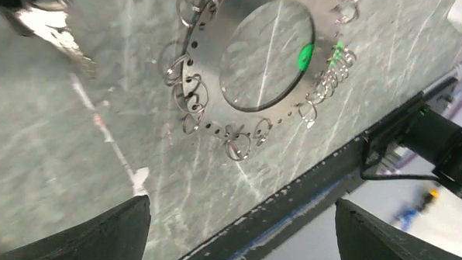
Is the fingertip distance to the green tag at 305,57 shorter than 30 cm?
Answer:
Yes
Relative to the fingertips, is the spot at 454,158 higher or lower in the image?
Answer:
Higher
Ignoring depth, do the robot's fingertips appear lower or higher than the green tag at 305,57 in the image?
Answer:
Lower
